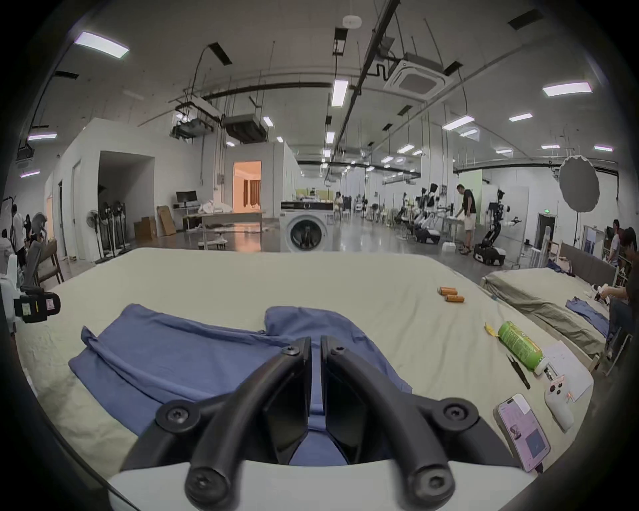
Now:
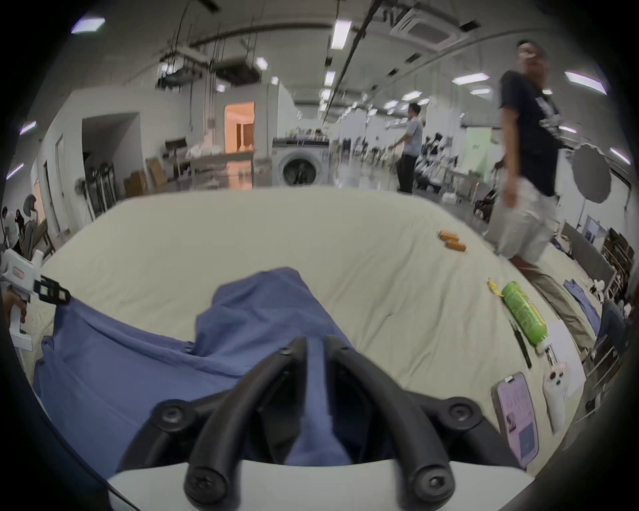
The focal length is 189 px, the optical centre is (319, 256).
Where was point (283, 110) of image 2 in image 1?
[287, 169]
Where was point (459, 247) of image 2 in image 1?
[457, 299]
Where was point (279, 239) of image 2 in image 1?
[299, 304]
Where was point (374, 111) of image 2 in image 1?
[372, 167]
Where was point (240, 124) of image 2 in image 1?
[247, 180]
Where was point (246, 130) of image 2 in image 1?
[253, 186]
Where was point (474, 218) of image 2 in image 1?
[475, 262]
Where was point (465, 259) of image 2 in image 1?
[464, 309]
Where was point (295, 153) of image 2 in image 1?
[302, 216]
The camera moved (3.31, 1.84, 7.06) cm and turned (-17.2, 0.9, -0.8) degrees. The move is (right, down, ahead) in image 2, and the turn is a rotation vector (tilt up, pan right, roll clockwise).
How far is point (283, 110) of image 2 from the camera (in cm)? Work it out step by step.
Same point in image 1: (287, 169)
Lens distortion: too large to triangulate
Estimated depth ≈ 541.0 cm
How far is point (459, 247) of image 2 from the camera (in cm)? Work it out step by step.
Same point in image 1: (457, 299)
Lens distortion: too large to triangulate
Estimated depth ≈ 46.3 cm
